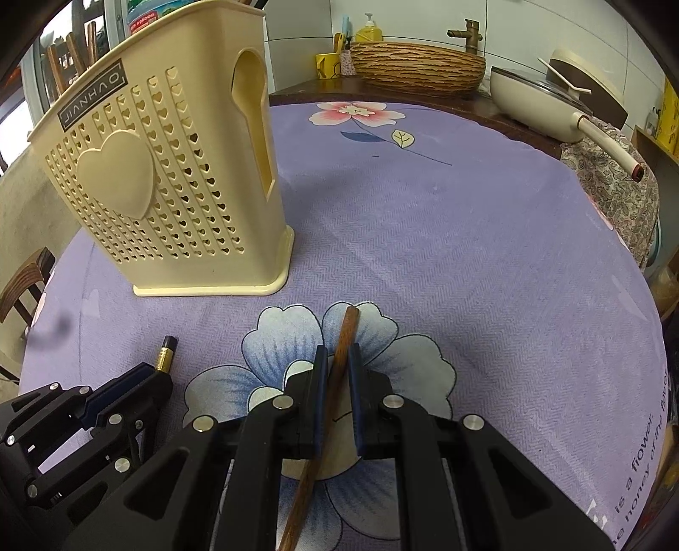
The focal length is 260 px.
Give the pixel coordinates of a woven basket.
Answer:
[416, 64]

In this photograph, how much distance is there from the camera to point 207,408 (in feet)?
0.374

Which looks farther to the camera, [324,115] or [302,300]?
[324,115]

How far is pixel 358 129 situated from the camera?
0.312m

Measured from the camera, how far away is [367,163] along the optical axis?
0.813 feet

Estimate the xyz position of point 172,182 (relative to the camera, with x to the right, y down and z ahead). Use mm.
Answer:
(-72, -45, 90)

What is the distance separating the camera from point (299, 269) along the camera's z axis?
16.6 centimetres

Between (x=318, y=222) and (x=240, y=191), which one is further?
(x=318, y=222)

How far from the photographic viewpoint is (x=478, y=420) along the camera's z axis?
0.065 meters

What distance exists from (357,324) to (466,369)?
6.3cm

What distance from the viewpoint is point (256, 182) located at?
0.106 m

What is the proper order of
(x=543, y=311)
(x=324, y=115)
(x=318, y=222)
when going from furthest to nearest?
(x=324, y=115), (x=318, y=222), (x=543, y=311)

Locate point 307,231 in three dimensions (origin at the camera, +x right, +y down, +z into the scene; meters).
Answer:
(-0.023, -0.040, 0.188)

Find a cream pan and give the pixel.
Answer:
(543, 106)

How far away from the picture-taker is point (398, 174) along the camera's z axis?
232mm

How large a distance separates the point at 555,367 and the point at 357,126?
35.7cm

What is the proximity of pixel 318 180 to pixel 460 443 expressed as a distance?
0.230 meters

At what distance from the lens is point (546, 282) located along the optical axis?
0.141m

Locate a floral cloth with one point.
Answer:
(615, 182)

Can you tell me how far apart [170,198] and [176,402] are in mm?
108

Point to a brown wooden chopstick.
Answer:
[344,339]
